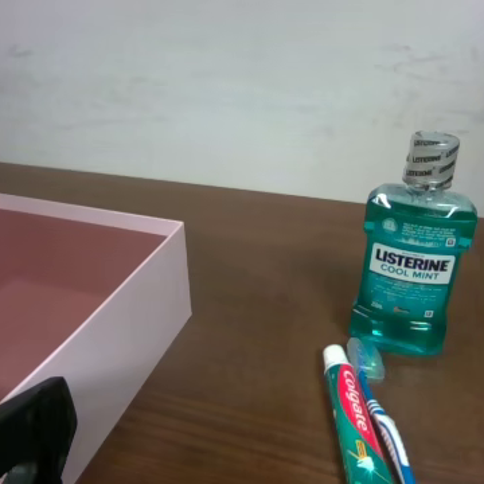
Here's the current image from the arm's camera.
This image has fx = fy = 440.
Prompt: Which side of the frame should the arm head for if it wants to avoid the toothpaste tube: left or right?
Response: left

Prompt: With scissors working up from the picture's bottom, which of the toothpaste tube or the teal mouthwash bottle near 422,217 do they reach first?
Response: the toothpaste tube

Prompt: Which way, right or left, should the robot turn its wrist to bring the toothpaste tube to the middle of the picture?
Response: right

